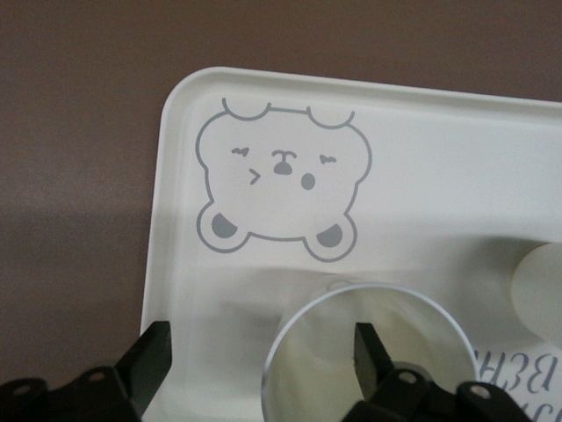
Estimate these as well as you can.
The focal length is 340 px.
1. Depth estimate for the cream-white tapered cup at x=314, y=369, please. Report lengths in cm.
Its depth is about 19.3 cm.
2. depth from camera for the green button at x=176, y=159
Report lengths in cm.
I can't answer that: there isn't a green button in the photo.
